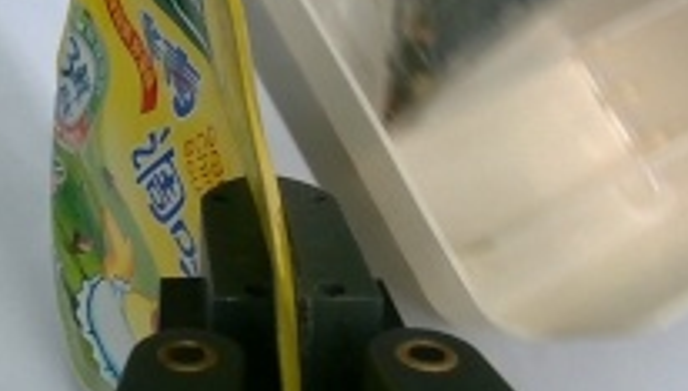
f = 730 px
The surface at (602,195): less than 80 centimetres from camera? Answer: yes
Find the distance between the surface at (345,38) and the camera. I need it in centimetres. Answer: Close to 32.0 centimetres.
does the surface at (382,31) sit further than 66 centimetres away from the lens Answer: no
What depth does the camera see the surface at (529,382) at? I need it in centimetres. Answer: 31.2 centimetres, roughly.
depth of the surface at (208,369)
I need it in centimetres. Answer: 7.0 centimetres.
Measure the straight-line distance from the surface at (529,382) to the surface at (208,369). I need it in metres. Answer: Best guess: 0.264 metres.
